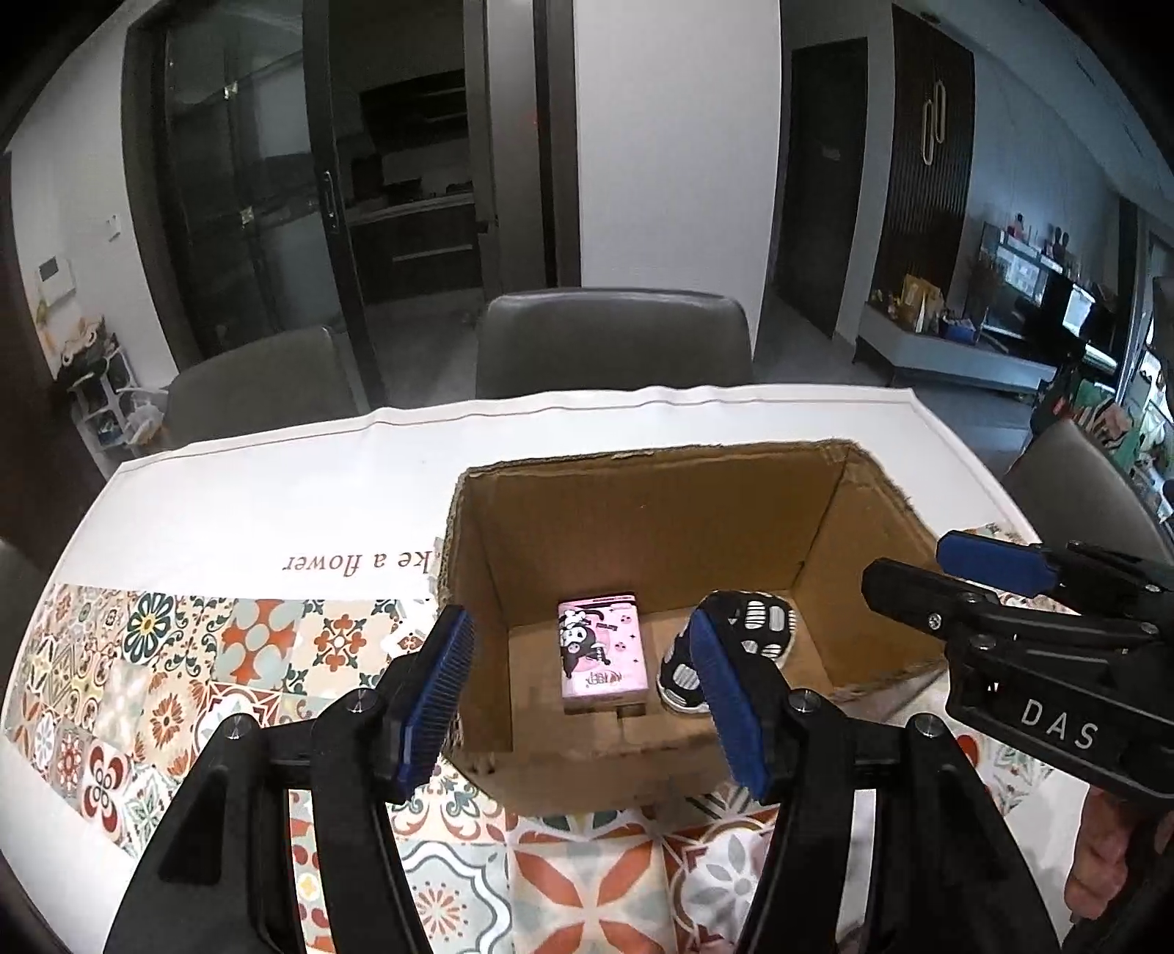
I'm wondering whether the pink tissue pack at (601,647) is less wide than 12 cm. Yes
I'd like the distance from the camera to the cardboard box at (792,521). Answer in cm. Around 27.2 cm.
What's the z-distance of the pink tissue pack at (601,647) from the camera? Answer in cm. That's 26.4 cm.
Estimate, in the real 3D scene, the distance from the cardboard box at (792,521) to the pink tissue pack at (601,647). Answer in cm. About 14.7 cm, straight-line.
